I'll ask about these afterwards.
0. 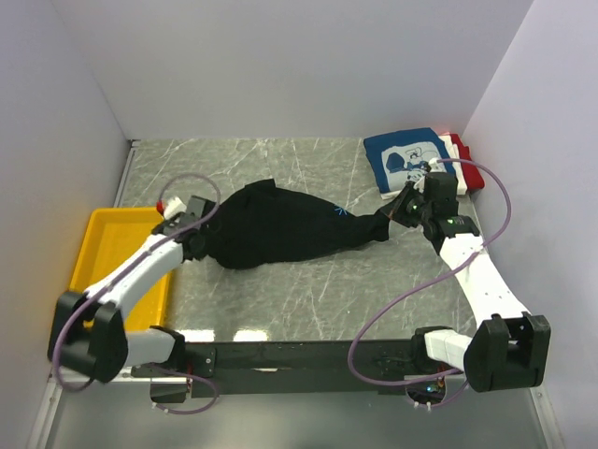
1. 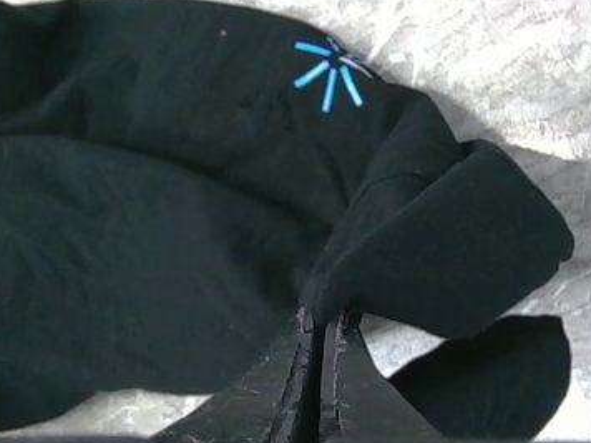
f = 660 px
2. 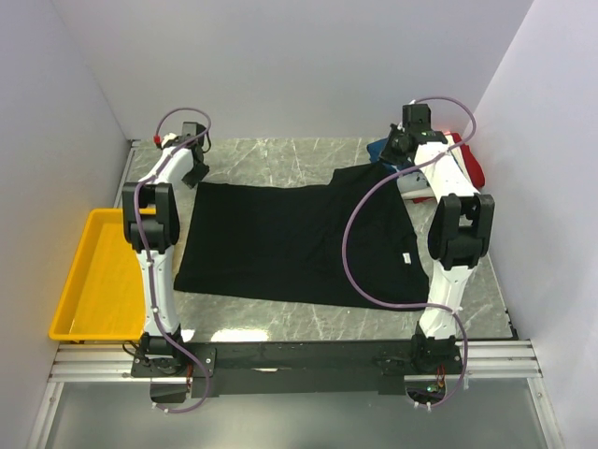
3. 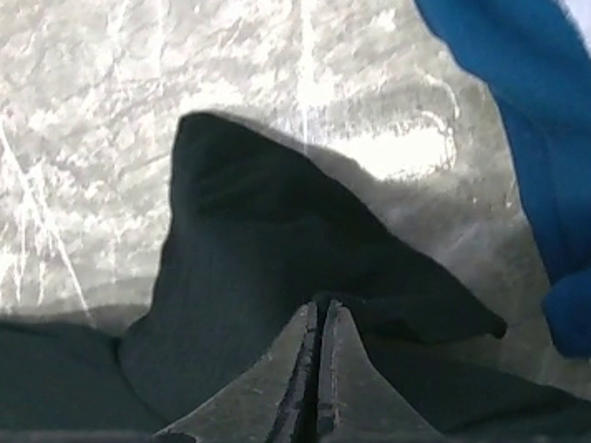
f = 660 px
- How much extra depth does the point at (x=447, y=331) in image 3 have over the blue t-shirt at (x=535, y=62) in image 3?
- Roughly 56 mm.
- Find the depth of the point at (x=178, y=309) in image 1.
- Depth: 381 mm.
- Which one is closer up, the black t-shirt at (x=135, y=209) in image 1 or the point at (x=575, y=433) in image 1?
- Pretty sure it's the point at (x=575, y=433) in image 1.
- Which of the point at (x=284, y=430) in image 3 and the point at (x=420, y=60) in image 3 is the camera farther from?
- The point at (x=420, y=60) in image 3, I'd say.
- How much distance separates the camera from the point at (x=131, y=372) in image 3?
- Roughly 348 mm from the viewpoint.
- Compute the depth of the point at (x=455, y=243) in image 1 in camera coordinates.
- Maybe 169 mm.
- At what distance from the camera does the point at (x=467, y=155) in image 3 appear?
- The camera is 256 mm from the point at (x=467, y=155) in image 3.
